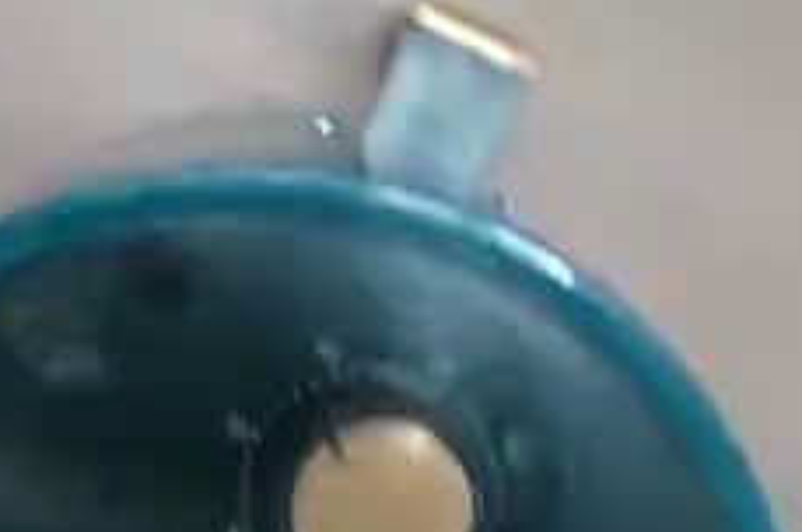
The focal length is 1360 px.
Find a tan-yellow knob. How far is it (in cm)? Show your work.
Position in the image: (383, 495)
Opposite edges: (292, 511), (474, 511)
Size in pixels = 474 - 292 = 182 px
True size ~ 3.1 cm
Depth = focal length * true size / size in pixels = 1360 * 3.1 / 182 = 23.2 cm
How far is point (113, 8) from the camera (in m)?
0.49
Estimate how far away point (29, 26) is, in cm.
49.0
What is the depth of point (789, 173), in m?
0.51
